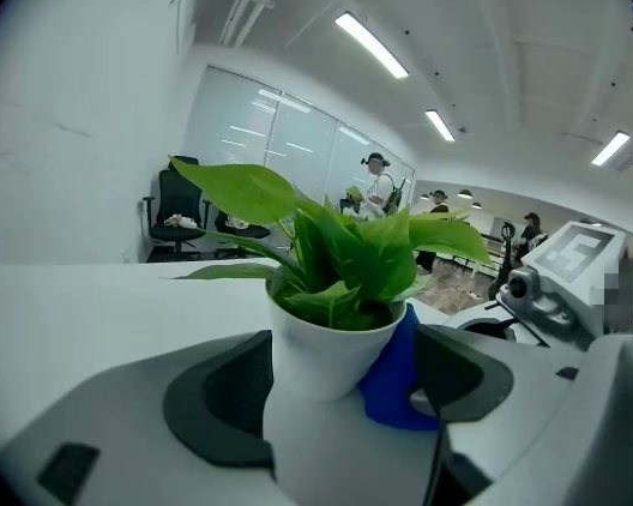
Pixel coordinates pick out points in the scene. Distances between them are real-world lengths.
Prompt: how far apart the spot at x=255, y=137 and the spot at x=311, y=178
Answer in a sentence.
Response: The estimated distance from the spot at x=311, y=178 to the spot at x=255, y=137 is 1.02 metres.

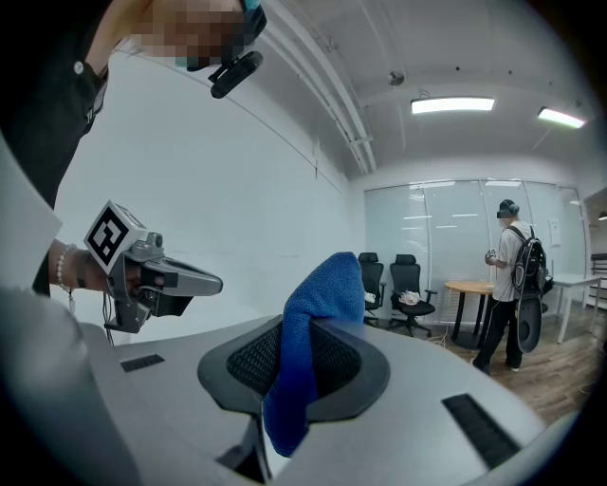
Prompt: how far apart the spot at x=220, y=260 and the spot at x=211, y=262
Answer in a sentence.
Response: The estimated distance from the spot at x=211, y=262 to the spot at x=220, y=260 is 0.06 metres.

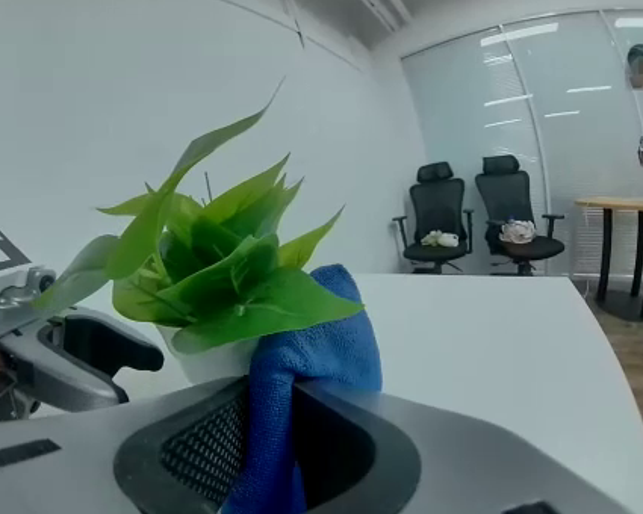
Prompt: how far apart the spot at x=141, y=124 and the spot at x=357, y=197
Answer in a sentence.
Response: The estimated distance from the spot at x=357, y=197 to the spot at x=141, y=124 is 1.29 metres.

